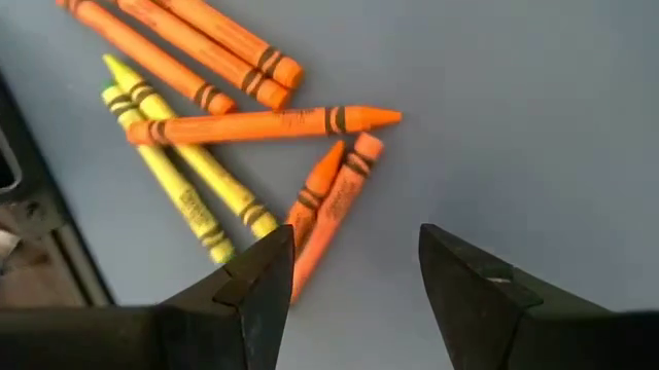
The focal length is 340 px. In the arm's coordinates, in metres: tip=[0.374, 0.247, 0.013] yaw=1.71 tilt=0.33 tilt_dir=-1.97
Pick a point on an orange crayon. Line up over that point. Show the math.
Orange crayon: at (333, 119)
Going straight down, the gripper lands at: (365, 231)
Offset right in the image ≈ -0.011 m
Offset up in the image ≈ 0.039 m
Image right, in the arm's axes = (cos(yaw), sin(yaw)) = (cos(1.71), sin(1.71)) = (-0.139, 0.990)
Image up, in the arm's axes = (-sin(yaw), cos(yaw)) = (-0.990, -0.139)
Move = offset right · image right + offset up · image up = -0.011 · (-0.139, 0.990) + 0.039 · (-0.990, -0.139) = (-0.037, -0.016) m
New position = tip + move = (0.374, 0.247) + (-0.037, -0.016) = (0.337, 0.231) m
Length of the move = √((-0.037)² + (-0.016)²) = 0.040 m
Already lined up (within 0.02 m)? 0.040 ≥ 0.02, so no
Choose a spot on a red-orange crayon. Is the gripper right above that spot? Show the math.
Red-orange crayon: at (360, 159)
Going straight down, the gripper lands at: (365, 231)
Offset right in the image ≈ -0.001 m
Offset up in the image ≈ 0.026 m
Image right, in the arm's axes = (cos(yaw), sin(yaw)) = (cos(1.71), sin(1.71)) = (-0.139, 0.990)
Image up, in the arm's axes = (-sin(yaw), cos(yaw)) = (-0.990, -0.139)
Move = offset right · image right + offset up · image up = -0.001 · (-0.139, 0.990) + 0.026 · (-0.990, -0.139) = (-0.026, -0.005) m
New position = tip + move = (0.374, 0.247) + (-0.026, -0.005) = (0.348, 0.242) m
Length of the move = √((-0.026)² + (-0.005)²) = 0.026 m
Lined up (within 0.02 m)? 0.026 ≥ 0.02, so no
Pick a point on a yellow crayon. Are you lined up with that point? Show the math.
Yellow crayon: at (181, 193)
Going straight down, the gripper lands at: (365, 231)
Offset right in the image ≈ -0.068 m
Offset up in the image ≈ 0.012 m
Image right, in the arm's axes = (cos(yaw), sin(yaw)) = (cos(1.71), sin(1.71)) = (-0.139, 0.990)
Image up, in the arm's axes = (-sin(yaw), cos(yaw)) = (-0.990, -0.139)
Move = offset right · image right + offset up · image up = -0.068 · (-0.139, 0.990) + 0.012 · (-0.990, -0.139) = (-0.002, -0.069) m
New position = tip + move = (0.374, 0.247) + (-0.002, -0.069) = (0.372, 0.178) m
Length of the move = √((-0.002)² + (-0.069)²) = 0.069 m
Lined up (within 0.02 m)? 0.069 ≥ 0.02, so no
